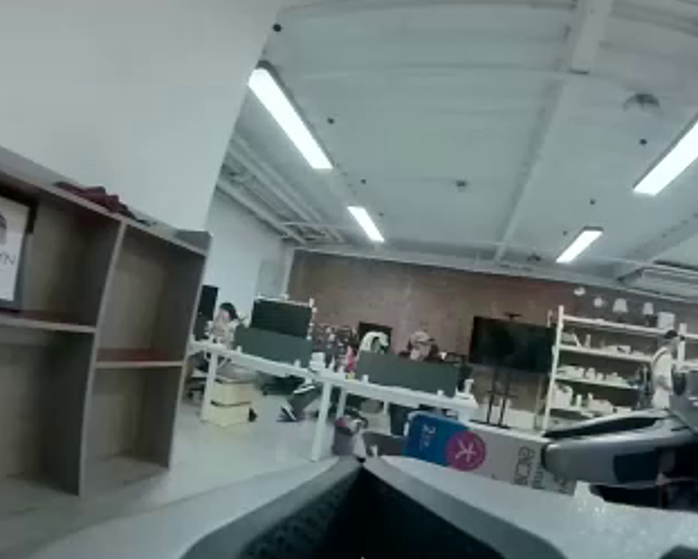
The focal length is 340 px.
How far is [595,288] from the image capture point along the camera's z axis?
4.232 meters

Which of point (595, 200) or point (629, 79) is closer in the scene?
point (629, 79)

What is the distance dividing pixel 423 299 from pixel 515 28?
3.738 meters

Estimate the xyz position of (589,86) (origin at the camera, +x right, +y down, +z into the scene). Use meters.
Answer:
(1.511, -1.244, 1.722)

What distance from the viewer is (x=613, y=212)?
10.047ft

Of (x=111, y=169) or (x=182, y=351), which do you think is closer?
(x=111, y=169)

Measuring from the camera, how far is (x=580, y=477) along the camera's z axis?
0.183 metres

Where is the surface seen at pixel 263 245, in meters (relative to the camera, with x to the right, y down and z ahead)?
(-1.350, -0.540, 5.261)

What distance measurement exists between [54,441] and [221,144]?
2.924 feet

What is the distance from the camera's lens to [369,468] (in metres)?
0.095

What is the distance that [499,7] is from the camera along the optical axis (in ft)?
4.750

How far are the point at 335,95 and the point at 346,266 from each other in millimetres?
3119

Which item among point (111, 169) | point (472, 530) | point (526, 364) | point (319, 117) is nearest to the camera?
point (472, 530)

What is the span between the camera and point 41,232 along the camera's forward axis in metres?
0.509

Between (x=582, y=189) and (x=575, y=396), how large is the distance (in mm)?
2864

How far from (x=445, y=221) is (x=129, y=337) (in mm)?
4102

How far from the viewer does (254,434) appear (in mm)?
2975

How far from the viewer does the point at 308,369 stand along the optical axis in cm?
279.0

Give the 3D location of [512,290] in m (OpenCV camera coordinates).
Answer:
(2.353, 0.148, 4.567)

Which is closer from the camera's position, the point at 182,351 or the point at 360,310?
the point at 182,351

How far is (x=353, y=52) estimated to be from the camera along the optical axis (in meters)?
2.006

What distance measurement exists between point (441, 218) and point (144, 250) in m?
3.987

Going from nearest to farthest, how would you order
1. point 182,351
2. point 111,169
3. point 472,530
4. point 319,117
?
1. point 472,530
2. point 111,169
3. point 182,351
4. point 319,117
